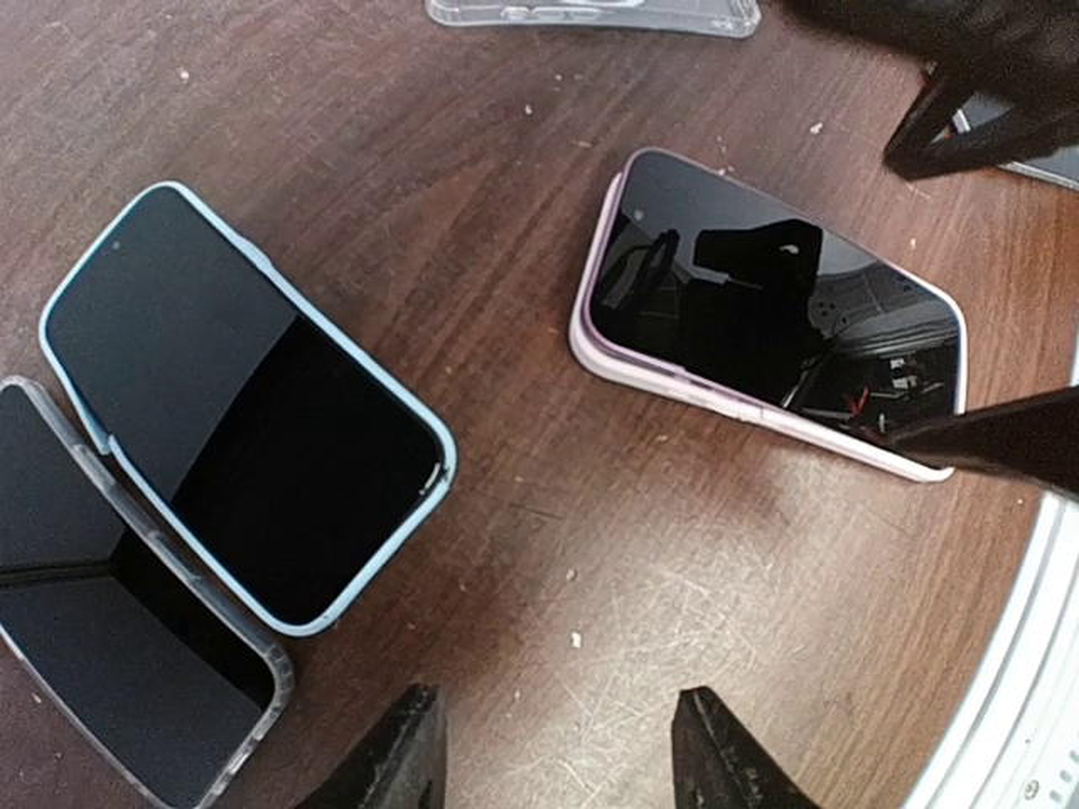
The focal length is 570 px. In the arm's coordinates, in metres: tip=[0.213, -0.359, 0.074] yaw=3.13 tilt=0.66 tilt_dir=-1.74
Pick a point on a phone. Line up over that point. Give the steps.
Phone: pixel (720, 304)
Where the gripper would land: (534, 654)
Offset right in the picture: about 0.054 m
Offset up in the picture: about 0.103 m
Picture right, in the arm's axes = (cos(yaw), sin(yaw)) = (cos(3.13), sin(3.13)) = (-1.000, 0.012)
Picture up, in the arm's axes = (-sin(yaw), cos(yaw)) = (-0.012, -1.000)
Move = offset right * picture right + offset up * picture up = 0.054 * (-1.000, 0.012) + 0.103 * (-0.012, -1.000) = (-0.055, -0.102) m
Goal = tip + move = (0.213, -0.359) + (-0.055, -0.102) = (0.158, -0.461) m
Length of the move = sqrt((-0.055)^2 + (-0.102)^2) = 0.116 m
Lined up already (within 0.02 m)? 0.116 >= 0.02, so no
